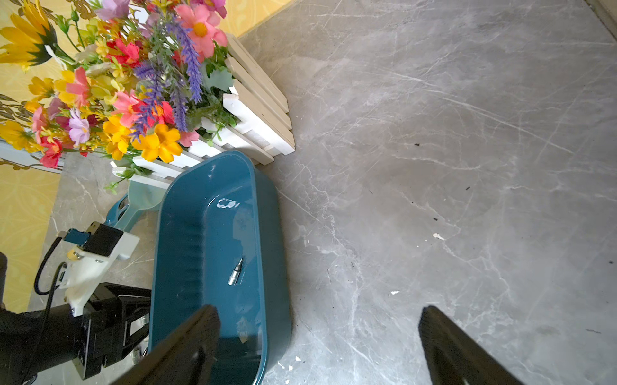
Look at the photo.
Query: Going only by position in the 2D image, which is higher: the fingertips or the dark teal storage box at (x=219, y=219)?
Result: the dark teal storage box at (x=219, y=219)
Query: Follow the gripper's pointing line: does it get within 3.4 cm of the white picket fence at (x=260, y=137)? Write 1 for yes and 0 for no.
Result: 0
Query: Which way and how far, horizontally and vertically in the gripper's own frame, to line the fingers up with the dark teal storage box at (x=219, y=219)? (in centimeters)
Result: left by 15.1 cm; down by 9.7 cm
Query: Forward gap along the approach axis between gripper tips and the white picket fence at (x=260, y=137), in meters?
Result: 0.216 m
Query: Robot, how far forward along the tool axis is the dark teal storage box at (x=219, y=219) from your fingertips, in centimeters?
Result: 21.9 cm
